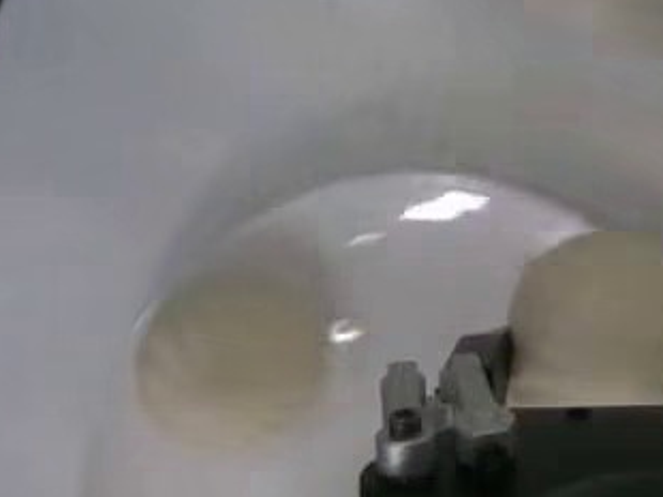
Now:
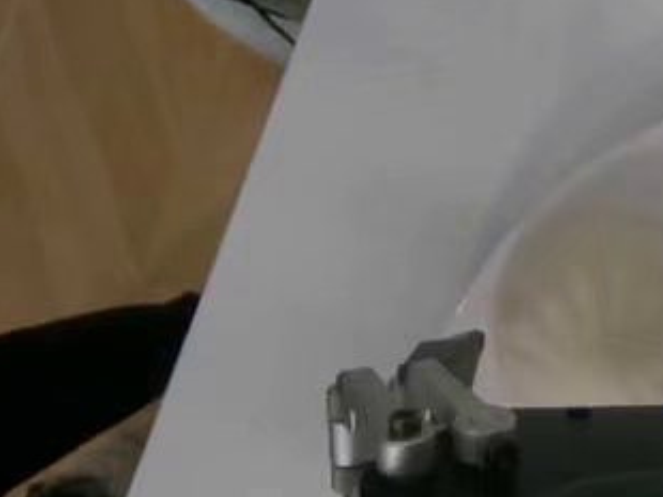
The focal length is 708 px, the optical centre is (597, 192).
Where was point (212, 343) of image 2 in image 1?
out of view
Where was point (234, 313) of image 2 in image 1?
out of view
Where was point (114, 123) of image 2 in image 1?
out of view
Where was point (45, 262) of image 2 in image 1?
out of view
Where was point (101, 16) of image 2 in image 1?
out of view
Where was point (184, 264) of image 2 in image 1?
out of view
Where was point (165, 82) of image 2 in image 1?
out of view
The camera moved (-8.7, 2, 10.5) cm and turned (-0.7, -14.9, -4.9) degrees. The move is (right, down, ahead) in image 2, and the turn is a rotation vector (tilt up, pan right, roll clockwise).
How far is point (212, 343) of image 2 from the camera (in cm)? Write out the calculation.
Match in image 1: out of view, so can't triangulate
Estimated depth ≈ 30.3 cm
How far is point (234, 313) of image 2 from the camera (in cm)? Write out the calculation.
Match in image 1: out of view, so can't triangulate
Estimated depth ≈ 30.3 cm
